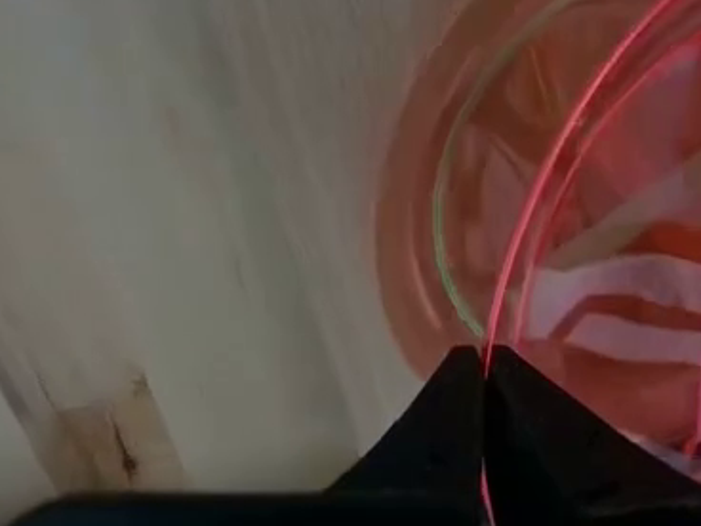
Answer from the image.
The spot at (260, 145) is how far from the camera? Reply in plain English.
The estimated depth of the spot at (260, 145) from the camera is 189 mm.
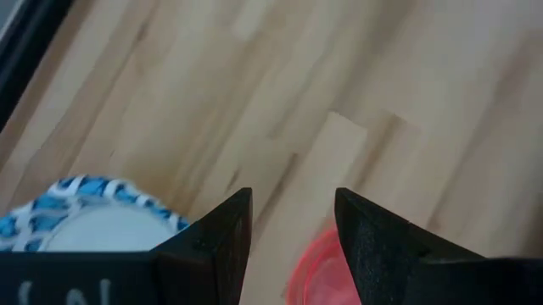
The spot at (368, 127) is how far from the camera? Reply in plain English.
The estimated depth of the spot at (368, 127) from the camera is 255 mm.
